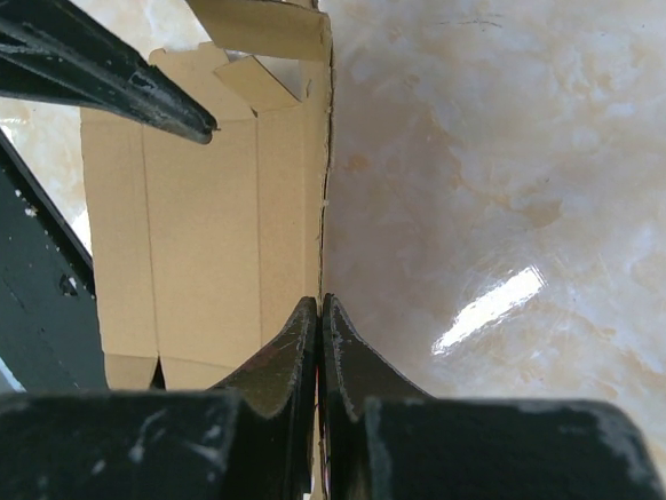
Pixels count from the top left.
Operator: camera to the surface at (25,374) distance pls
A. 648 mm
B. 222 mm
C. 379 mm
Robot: C. 379 mm
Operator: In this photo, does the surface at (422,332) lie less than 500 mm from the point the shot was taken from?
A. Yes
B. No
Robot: A. Yes
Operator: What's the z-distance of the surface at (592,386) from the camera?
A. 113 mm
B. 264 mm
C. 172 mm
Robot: B. 264 mm
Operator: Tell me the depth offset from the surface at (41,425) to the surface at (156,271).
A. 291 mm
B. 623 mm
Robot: A. 291 mm
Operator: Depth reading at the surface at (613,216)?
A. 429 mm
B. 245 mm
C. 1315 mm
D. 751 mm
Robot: B. 245 mm
